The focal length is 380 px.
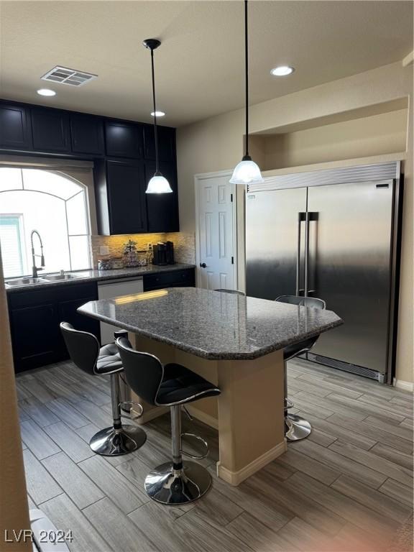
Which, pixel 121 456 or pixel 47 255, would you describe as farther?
pixel 47 255

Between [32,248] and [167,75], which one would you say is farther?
[32,248]

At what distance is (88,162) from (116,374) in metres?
3.23

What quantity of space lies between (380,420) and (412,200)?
5.93ft

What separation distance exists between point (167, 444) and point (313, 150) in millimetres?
3426

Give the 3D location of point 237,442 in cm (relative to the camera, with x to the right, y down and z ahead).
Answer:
(18, 96, 218)

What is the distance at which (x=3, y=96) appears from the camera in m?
3.75

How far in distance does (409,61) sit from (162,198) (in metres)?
3.29

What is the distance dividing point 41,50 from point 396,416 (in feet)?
12.5

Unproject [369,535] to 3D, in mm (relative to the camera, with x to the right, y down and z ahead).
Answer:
(787, 1256, 1825)

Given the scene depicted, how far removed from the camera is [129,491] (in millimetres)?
2156

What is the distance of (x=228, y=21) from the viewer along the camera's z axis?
2432 millimetres

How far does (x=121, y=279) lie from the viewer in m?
4.61

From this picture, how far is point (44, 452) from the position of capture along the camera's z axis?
8.39ft

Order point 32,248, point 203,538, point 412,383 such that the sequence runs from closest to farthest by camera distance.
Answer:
point 203,538
point 412,383
point 32,248

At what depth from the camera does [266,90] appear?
12.4 ft

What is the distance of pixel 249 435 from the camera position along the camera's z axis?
7.36ft

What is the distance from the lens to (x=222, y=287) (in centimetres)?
502

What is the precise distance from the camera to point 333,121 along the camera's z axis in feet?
12.8

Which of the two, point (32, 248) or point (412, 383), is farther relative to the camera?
point (32, 248)

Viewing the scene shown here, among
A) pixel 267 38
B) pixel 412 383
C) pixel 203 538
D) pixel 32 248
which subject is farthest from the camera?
pixel 32 248

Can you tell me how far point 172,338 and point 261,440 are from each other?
3.04 feet

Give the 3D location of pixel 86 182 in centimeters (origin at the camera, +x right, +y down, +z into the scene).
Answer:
(-156, -121, 489)
